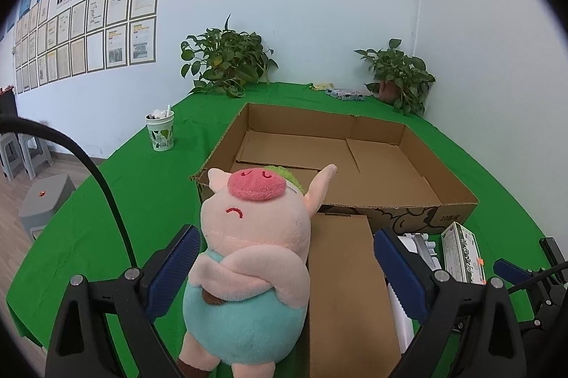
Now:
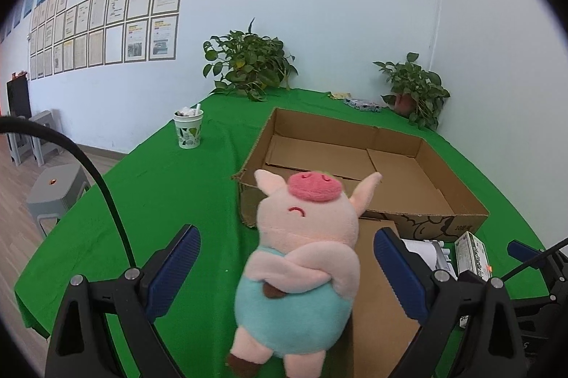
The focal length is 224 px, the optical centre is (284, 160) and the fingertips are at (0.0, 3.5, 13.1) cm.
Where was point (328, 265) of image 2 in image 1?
[266, 271]
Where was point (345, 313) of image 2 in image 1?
[293, 323]
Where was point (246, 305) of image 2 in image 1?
[189, 311]
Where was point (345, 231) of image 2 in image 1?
[287, 233]
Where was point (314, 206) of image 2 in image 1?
[253, 205]
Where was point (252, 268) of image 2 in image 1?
[193, 273]
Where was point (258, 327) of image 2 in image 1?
[202, 334]
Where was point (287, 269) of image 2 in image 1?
[219, 275]
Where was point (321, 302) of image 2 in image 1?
[262, 311]
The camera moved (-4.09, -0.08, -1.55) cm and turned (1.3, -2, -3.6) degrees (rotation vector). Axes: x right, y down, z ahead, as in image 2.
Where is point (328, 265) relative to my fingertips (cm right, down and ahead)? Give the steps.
In image 1: (266, 271)
Lens distortion: too large to triangulate
Estimated depth ~ 14.5 cm
Right of the camera ~ 3.2 cm
Down from the camera ~ 7.5 cm
Offset = (right, down, depth) - fingertips = (3.2, 7.5, 14.5) - (0.0, 3.5, 13.1) = (3.2, 4.0, 1.4) cm
If I closed now, would that point be between the fingertips? no
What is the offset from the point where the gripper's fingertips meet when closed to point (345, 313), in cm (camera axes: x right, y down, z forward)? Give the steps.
In image 1: (293, 323)
Lens distortion: too large to triangulate
Estimated depth ~ 13.9 cm
Right of the camera ~ 4.7 cm
Down from the camera ~ 11.8 cm
Offset = (right, down, depth) - fingertips = (4.7, 11.8, 13.9) - (0.0, 3.5, 13.1) = (4.7, 8.3, 0.8) cm
If I closed now, would that point be between the fingertips? no
